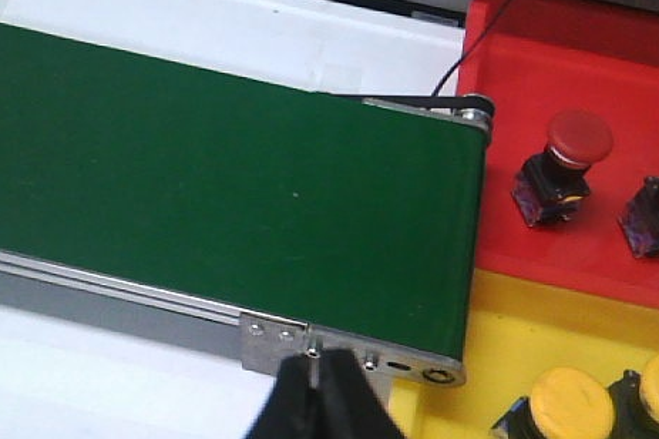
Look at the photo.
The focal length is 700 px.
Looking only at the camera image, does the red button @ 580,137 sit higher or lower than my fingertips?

higher

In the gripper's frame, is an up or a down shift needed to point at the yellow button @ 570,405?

down

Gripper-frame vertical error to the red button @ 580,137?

down by 29 millimetres

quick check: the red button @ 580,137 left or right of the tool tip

right

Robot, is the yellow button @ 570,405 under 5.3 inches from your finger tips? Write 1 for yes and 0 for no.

0

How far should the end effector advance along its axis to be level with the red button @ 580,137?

300 millimetres

